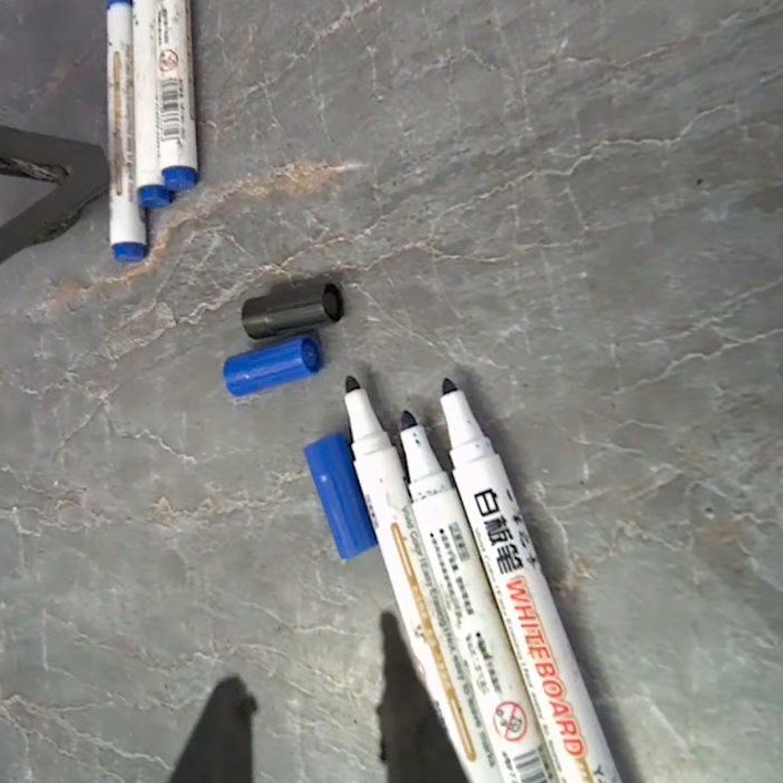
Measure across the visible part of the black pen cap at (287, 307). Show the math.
True span ≈ 3.7 cm
Edge pixels: (240, 319), (342, 295)
Span in pixels = √((342 − 240)² + (319 − 295)²) = 105 px
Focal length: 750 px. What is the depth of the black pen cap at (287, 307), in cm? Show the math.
Distance = focal length × true span / span in pixels = 750 × 3.7 / 105 = 26.4 cm
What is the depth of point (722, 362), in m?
0.180
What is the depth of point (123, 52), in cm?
31.0
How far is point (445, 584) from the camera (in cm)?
20.3
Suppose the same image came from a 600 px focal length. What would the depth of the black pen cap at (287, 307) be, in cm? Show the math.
Distance = focal length × true span / span in pixels = 600 × 3.7 / 105 = 21.1 cm
